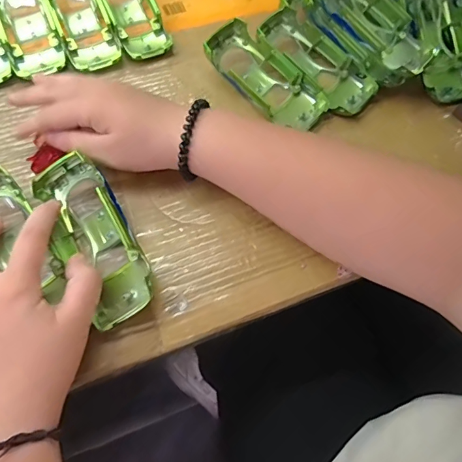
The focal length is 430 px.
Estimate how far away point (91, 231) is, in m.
0.309
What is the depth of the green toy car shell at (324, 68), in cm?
43.9
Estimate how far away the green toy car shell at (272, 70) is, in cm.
43.0
